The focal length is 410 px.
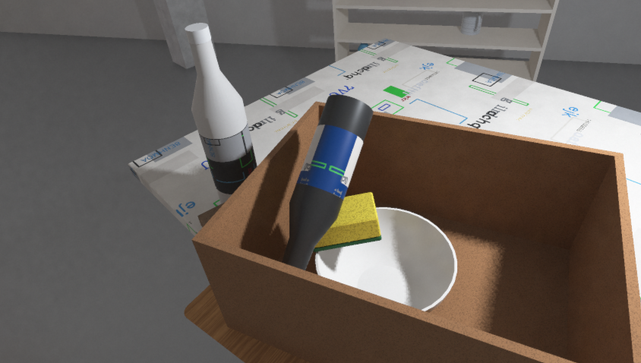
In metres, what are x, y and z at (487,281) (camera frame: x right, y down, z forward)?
(0.226, 0.135, 0.560)

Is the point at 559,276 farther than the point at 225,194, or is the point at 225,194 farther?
the point at 225,194

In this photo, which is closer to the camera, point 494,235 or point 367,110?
point 367,110

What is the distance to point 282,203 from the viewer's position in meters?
0.58

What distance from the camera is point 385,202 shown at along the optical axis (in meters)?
0.69

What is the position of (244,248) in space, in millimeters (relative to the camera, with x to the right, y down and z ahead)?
(-95, 84, 518)

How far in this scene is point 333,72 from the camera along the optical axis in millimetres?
1083

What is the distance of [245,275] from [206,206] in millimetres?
322

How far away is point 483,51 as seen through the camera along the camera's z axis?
2621 millimetres

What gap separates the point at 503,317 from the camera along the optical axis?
1.703ft

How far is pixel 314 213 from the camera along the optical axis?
0.46 m

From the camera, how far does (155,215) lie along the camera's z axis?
1733mm

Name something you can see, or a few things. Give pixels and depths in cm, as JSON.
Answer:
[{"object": "sponge", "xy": [352, 224], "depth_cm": 50.6}, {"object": "bottle", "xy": [325, 175], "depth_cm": 47.0}, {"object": "bowl", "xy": [396, 261], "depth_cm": 58.9}]

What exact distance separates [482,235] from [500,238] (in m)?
0.02

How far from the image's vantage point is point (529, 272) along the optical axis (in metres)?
0.57

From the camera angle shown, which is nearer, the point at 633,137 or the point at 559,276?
the point at 559,276

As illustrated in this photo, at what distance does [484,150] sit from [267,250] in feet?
1.06

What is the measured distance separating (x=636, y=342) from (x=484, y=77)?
0.80 m
